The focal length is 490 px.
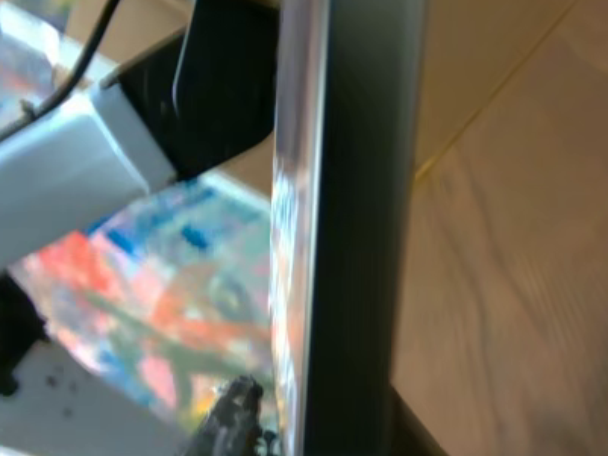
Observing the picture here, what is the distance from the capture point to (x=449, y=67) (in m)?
0.725

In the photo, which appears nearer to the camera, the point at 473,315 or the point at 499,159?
the point at 473,315

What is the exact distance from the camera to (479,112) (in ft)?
2.437

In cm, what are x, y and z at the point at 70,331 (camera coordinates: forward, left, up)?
(111.5, 54.0, -23.8)

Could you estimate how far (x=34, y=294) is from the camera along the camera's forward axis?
106.3cm

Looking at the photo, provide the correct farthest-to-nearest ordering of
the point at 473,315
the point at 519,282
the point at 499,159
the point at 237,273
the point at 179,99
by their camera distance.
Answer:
the point at 237,273
the point at 499,159
the point at 473,315
the point at 519,282
the point at 179,99

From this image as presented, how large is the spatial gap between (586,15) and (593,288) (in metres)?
0.392

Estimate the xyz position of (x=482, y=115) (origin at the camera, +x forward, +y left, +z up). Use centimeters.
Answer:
(72.6, -26.1, 16.4)

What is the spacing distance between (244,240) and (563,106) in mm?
584

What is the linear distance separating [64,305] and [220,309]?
1.165 feet

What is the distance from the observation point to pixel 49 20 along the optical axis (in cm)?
76.9

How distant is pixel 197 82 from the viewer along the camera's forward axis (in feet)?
0.671

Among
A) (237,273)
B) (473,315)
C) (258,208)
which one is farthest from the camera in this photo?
(237,273)

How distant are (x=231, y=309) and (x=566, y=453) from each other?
77.8cm

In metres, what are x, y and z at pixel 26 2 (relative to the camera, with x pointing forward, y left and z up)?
(0.759, 0.437, 0.356)

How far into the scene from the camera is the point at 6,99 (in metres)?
0.840

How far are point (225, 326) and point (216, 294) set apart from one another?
0.293ft

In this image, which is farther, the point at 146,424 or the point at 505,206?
the point at 505,206

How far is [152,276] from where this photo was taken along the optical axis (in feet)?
3.318

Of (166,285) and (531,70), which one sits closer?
(531,70)

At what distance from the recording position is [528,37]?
0.690m

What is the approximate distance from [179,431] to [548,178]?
16.94 inches

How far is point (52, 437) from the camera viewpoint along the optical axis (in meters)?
0.304
